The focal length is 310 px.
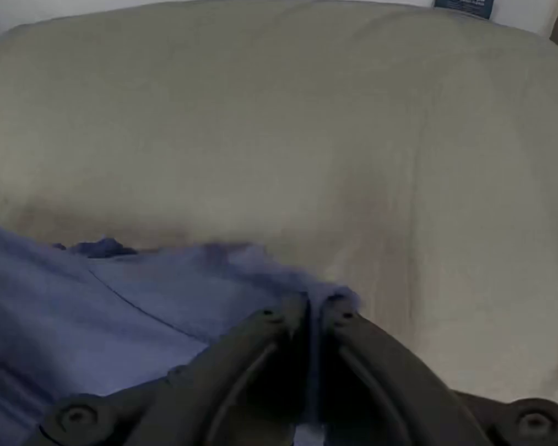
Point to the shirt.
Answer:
[47,302]

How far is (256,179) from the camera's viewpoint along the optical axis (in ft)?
1.183

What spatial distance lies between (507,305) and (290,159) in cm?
29.6

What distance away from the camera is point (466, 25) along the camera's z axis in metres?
0.542

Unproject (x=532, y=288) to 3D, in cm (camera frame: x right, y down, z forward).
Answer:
(26.2, 8.5, 25.7)

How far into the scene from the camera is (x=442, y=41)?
1.617ft

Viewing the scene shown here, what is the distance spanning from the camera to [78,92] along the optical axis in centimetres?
49.3

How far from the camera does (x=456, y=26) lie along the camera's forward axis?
0.535 m

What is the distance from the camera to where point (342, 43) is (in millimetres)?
502

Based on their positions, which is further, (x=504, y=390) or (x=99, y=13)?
(x=99, y=13)

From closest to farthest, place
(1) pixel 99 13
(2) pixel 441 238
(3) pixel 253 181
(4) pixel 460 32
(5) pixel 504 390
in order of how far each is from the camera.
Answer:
(5) pixel 504 390 → (2) pixel 441 238 → (3) pixel 253 181 → (4) pixel 460 32 → (1) pixel 99 13

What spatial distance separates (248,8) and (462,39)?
19.83 inches

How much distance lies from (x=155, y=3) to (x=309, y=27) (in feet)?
1.741

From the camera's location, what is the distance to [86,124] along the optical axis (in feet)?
1.443

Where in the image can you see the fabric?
(316, 295)

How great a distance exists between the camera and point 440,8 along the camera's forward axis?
59.5cm

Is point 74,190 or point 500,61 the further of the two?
point 500,61

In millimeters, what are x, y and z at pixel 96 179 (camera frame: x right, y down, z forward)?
(-248, -48, 380)

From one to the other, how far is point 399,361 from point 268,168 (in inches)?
12.47
